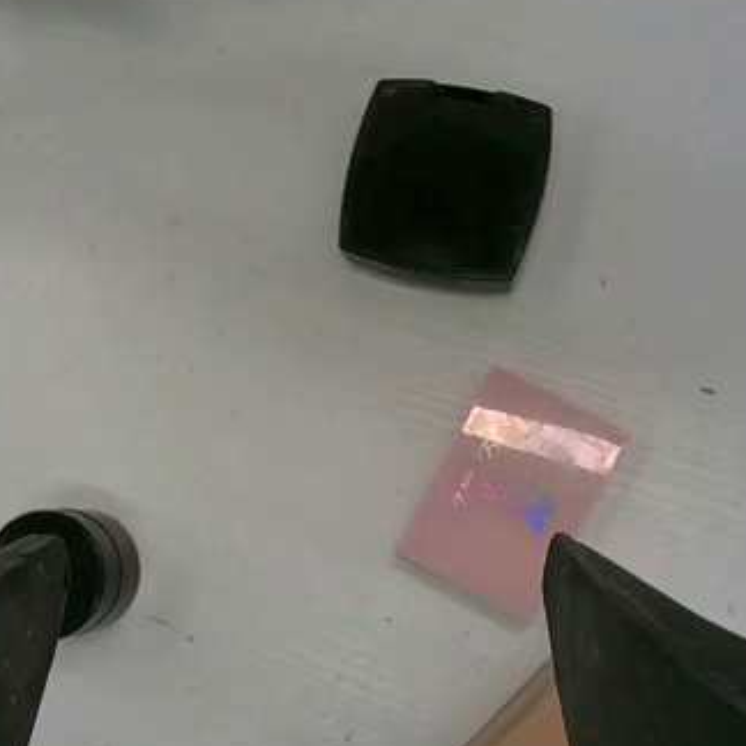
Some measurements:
What's the horizontal offset of the square case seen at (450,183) from the tool tip in this view? (Unit: mm) Tell me briefly.
Estimate: 42mm to the right.
Along the gripper's pointing direction, would the square case lie beyond a 100mm advance?
Yes.
